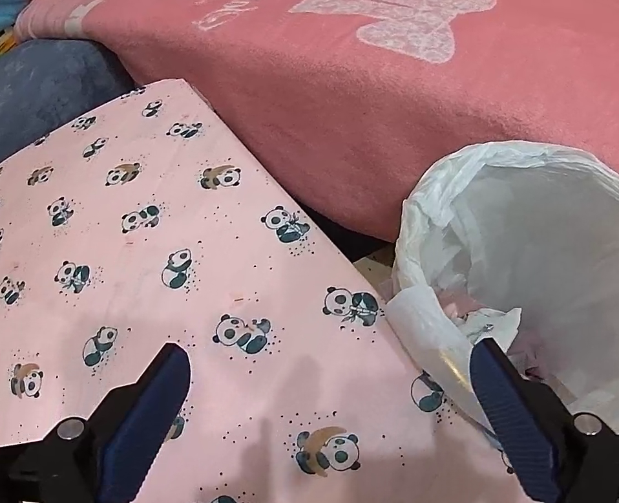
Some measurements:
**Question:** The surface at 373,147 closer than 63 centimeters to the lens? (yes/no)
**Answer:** yes

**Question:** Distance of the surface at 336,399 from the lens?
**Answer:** 21.2 centimeters

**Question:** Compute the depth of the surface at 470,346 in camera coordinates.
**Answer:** 19.6 centimeters

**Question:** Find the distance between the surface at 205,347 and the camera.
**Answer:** 23.5 centimeters

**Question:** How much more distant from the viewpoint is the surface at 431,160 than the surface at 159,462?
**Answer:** 17.4 centimeters

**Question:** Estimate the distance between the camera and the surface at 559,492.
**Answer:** 5.6 centimeters

